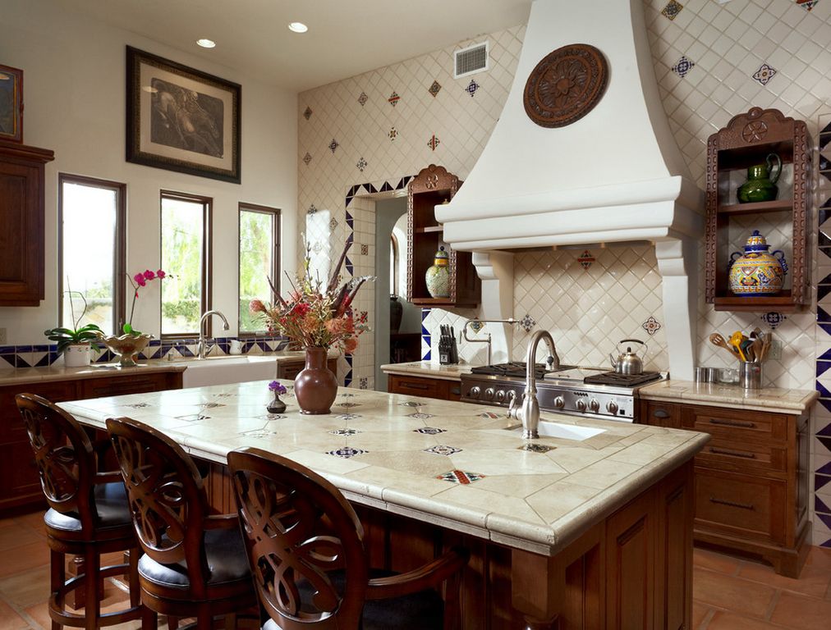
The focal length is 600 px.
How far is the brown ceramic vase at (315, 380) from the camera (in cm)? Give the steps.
Opposite edges: (316, 346), (315, 414)
Physical size ≈ 29.4 cm
Size in pixels = sqrt((316 - 315)^2 + (414 - 346)^2) = 68 px
Depth = focal length * physical size / size in pixels = 600 * 29.4 / 68 = 259.4 cm
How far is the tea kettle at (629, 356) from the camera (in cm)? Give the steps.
Opposite edges: (629, 338), (629, 375)
Physical size ≈ 24.6 cm
Size in pixels = 375 - 338 = 37 px
Depth = focal length * physical size / size in pixels = 600 * 24.6 / 37 = 398.9 cm
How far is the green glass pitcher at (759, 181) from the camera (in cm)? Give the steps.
Opposite edges: (769, 153), (768, 201)
Physical size ≈ 28.1 cm
Size in pixels = sqrt((769 - 768)^2 + (201 - 153)^2) = 48 px
Depth = focal length * physical size / size in pixels = 600 * 28.1 / 48 = 351.2 cm
